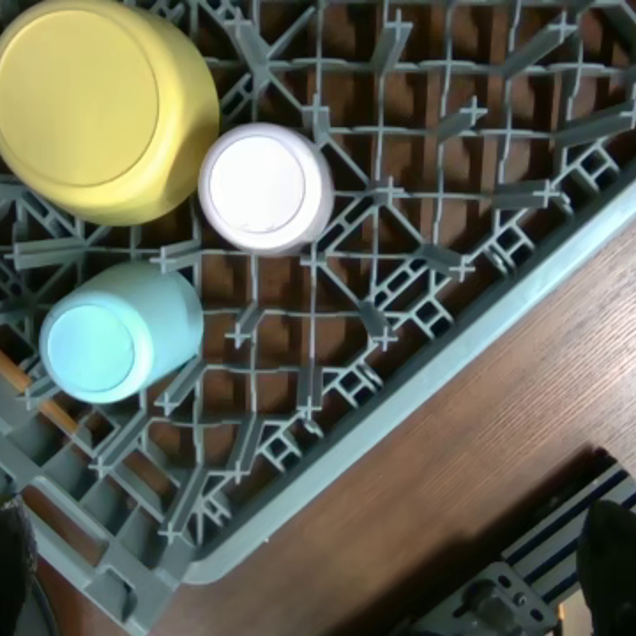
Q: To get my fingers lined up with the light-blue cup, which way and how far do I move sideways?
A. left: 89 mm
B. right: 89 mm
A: A.
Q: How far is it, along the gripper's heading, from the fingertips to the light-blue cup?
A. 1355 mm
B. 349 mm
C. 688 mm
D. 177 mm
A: D.
